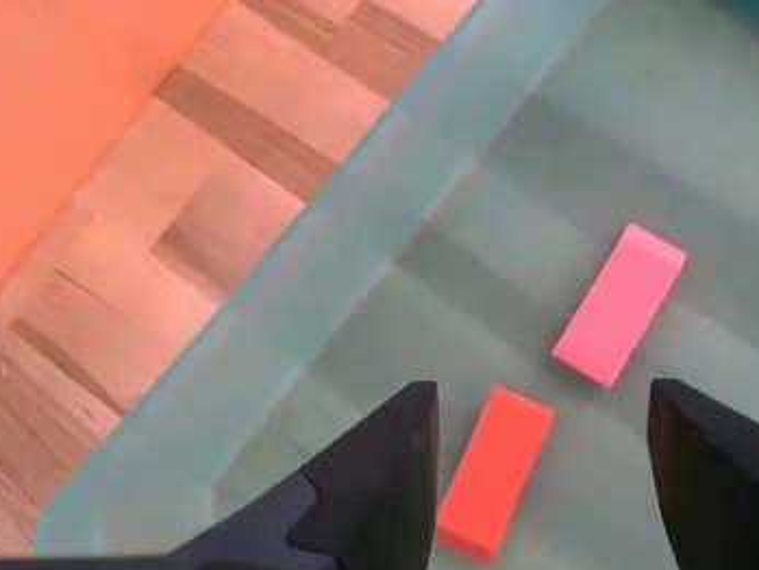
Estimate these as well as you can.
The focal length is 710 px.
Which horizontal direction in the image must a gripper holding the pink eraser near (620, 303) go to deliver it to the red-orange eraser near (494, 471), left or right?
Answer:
Left.
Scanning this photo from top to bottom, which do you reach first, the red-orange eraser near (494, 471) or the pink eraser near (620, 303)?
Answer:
The pink eraser.
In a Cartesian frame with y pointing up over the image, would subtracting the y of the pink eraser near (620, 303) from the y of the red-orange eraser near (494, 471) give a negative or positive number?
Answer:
Negative.
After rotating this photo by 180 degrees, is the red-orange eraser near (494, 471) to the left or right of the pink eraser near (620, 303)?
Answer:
Right.
